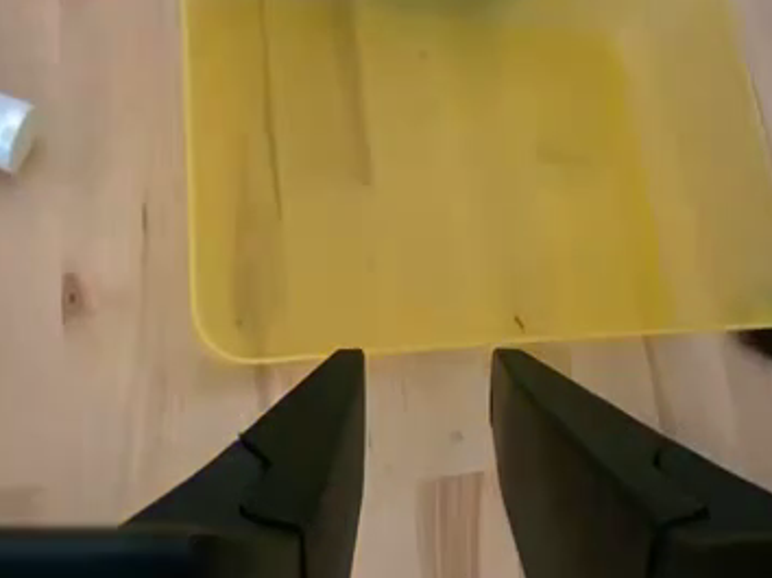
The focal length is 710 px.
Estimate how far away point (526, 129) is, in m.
0.356
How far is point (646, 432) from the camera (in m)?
0.076
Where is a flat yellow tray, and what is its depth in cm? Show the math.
Pixel: (472, 138)
Opposite edges: (183, 117), (749, 80)
Size in the image = sqrt((749 - 183)^2 + (117 - 80)^2) = 567 px
Physical size ≈ 25.6 cm
Distance = focal length * physical size / size in the image = 710 * 25.6 / 567 = 32.1 cm
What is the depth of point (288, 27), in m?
0.327
